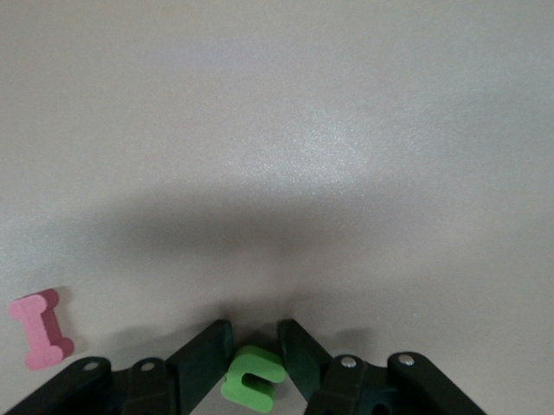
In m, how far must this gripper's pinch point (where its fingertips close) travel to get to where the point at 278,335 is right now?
0.016

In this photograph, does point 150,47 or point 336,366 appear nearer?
point 336,366

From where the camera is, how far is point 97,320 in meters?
0.152

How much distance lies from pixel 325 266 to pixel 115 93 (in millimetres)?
121

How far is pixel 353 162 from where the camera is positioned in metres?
0.148

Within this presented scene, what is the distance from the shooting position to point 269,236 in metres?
0.150

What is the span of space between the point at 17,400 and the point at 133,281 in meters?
0.078

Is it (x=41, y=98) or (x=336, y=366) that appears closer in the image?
(x=336, y=366)

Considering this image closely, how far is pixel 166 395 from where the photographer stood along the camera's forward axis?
0.091 meters

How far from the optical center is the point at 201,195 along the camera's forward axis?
149 millimetres

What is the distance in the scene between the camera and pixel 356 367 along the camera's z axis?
0.107 m

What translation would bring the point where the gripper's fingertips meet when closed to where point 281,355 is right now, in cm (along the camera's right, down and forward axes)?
(1.2, 0.7, -1.2)

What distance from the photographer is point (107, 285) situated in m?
0.151

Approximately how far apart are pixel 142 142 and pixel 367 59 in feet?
0.345

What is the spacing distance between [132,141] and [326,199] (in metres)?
0.090

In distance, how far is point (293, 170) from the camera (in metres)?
0.148

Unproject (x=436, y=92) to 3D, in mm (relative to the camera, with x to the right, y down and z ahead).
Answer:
(69, -51, 146)

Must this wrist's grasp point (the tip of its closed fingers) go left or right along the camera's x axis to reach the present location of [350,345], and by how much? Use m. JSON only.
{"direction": "right", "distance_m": 0.043}

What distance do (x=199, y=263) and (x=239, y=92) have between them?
0.255ft

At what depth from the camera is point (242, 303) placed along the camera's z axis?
152 mm

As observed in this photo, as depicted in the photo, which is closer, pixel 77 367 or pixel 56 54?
pixel 77 367

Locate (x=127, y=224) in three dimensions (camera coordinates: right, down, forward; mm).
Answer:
(-68, 7, 150)

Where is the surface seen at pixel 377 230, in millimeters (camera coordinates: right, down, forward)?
(44, 10, 150)

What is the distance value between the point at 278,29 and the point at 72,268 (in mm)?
141
